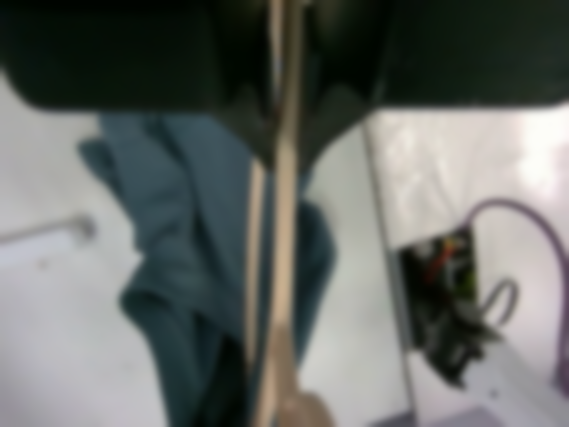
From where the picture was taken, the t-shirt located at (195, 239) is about 33.9 cm away.
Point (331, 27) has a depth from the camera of 6.2 cm.
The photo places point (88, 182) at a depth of 41.5 cm.
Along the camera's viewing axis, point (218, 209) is 34.2 cm out.
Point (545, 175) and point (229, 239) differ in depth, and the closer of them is point (229, 239).
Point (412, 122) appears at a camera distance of 44.0 cm.
